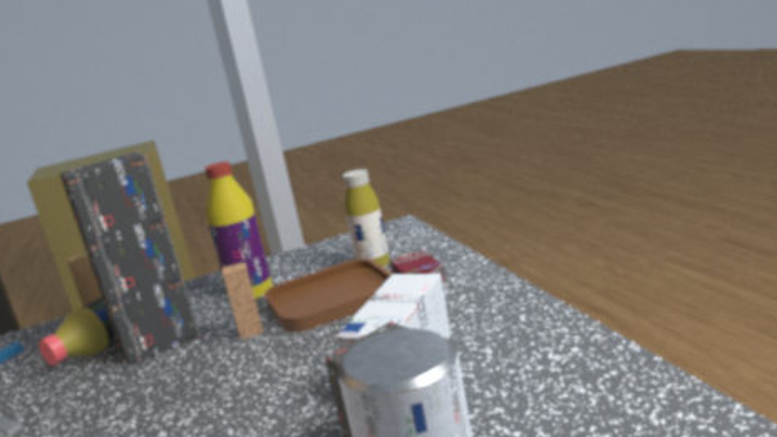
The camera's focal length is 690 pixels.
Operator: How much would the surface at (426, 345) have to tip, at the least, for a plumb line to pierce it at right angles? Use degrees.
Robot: 0
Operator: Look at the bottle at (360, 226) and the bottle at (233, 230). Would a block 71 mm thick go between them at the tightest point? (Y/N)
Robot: Y
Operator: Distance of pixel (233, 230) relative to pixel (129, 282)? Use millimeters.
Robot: 146
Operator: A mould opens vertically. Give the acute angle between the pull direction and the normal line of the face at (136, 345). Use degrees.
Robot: 90
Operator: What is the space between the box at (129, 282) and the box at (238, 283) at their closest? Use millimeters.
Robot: 48
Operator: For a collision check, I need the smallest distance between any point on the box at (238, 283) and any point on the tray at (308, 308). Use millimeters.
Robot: 18
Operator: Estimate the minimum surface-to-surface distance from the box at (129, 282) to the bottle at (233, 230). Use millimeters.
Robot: 72
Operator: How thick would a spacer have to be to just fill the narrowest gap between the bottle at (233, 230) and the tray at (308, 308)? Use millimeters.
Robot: 26
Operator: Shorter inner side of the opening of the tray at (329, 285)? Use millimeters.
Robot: 105
